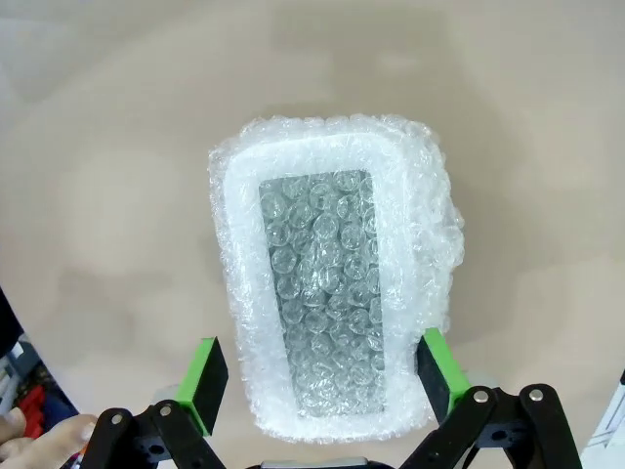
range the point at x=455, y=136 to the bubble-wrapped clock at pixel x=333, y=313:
10.1cm
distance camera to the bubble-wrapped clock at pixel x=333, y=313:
13.6cm
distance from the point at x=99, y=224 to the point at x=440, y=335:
22.3cm
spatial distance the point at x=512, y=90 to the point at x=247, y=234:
13.9cm
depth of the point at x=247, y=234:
13.3cm
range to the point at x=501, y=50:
13.5cm
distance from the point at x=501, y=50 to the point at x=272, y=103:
11.5cm
